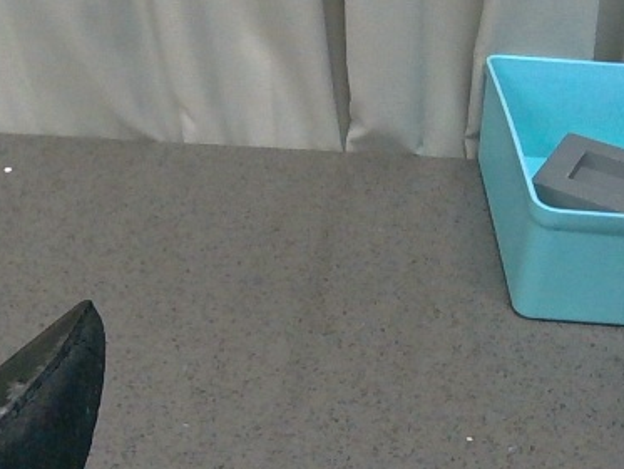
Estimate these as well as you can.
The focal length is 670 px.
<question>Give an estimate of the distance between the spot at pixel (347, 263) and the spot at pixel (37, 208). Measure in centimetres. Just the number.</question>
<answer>27.0</answer>
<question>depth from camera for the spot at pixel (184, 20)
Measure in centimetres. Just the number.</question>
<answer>59.1</answer>
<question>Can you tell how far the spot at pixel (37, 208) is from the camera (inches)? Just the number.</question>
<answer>22.4</answer>
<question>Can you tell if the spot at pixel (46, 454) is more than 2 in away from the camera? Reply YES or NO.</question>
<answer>YES</answer>
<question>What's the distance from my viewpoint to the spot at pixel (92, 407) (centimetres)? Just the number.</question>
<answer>9.5</answer>
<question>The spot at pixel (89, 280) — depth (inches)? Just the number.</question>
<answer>19.7</answer>
